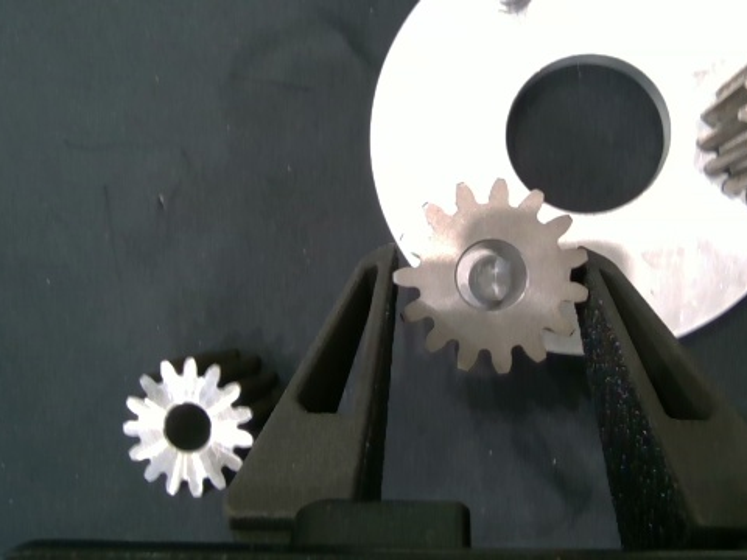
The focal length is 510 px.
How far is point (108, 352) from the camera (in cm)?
18.0
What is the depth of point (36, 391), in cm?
18.2
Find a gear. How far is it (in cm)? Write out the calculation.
Pixel: (495, 287)
Edge pixels: (457, 358), (535, 191)
Apparent span = sqrt((535 - 457)**2 + (358 - 191)**2) = 184 px
Real span ~ 3.9 cm
Distance = focal length * real span / apparent span = 510 * 3.9 / 184 = 10.8 cm
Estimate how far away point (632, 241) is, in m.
0.16
